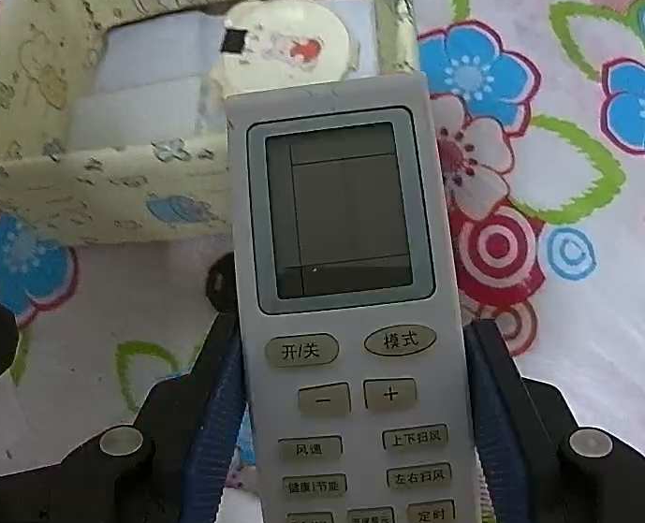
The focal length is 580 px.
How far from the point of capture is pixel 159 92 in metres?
0.272

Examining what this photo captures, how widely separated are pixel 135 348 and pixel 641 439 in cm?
24.9

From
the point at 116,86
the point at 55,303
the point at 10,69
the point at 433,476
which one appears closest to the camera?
the point at 433,476

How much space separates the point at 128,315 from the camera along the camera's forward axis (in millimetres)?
285

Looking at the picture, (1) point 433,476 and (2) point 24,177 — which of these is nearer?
(1) point 433,476

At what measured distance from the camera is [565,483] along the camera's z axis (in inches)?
2.86

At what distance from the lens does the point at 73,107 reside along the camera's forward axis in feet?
0.949

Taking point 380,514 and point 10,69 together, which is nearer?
point 380,514

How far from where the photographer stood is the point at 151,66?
12.51 inches

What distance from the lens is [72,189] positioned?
0.218 m

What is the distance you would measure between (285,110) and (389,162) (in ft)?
0.080

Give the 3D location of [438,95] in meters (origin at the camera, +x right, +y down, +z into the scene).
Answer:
(0.062, -0.088, 0.295)

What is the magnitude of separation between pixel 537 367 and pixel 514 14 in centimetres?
20.2

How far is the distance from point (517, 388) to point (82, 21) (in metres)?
0.313

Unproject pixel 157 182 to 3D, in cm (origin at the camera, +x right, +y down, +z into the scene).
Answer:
(-6.3, -2.9, 21.3)

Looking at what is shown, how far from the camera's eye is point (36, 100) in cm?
25.8

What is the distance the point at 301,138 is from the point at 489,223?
0.177m

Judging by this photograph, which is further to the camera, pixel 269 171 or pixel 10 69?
pixel 10 69

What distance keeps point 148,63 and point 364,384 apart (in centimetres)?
27.6

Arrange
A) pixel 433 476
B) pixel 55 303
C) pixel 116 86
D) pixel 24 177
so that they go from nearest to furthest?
pixel 433 476 < pixel 24 177 < pixel 55 303 < pixel 116 86

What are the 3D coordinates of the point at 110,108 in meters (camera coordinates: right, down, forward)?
(-0.109, -0.075, 0.274)

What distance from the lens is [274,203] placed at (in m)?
0.115

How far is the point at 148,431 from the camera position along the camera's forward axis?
0.085m
